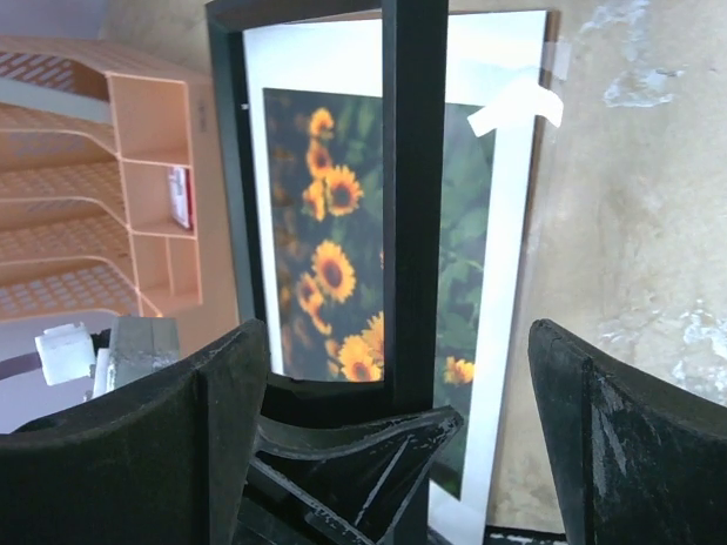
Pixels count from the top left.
Input: Can you tell how far the surface at [107, 288] is from the camera?
Output: approx. 0.764 m
Input: Can you tell how far the surface at [17, 85] is from the camera?
Output: approx. 0.485 m
Input: Can you tell how far the surface at [692, 136] is from the camera?
Output: approx. 0.222 m
Input: Can you tell how far the surface at [720, 325] is from the camera?
Output: approx. 0.232 m
Input: Can you tell how far the surface at [264, 160] is from the camera?
Output: approx. 0.499 m
Input: Can you tell how far the surface at [688, 247] is from the camera?
Output: approx. 0.235 m
